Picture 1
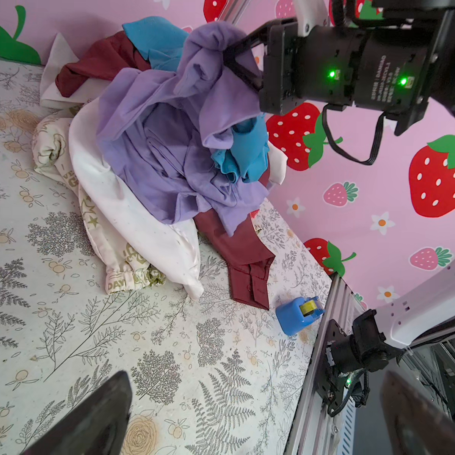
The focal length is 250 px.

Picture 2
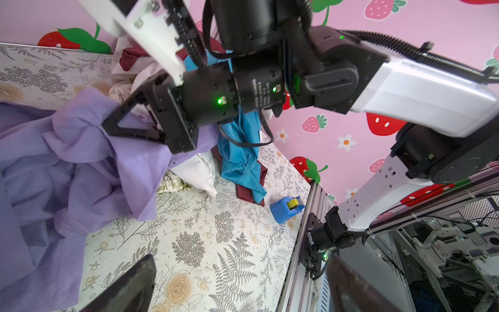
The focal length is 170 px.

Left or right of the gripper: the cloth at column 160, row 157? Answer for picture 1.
Left.
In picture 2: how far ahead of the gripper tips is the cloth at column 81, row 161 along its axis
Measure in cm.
10.0 cm.
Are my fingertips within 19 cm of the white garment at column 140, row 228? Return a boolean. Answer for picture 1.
False
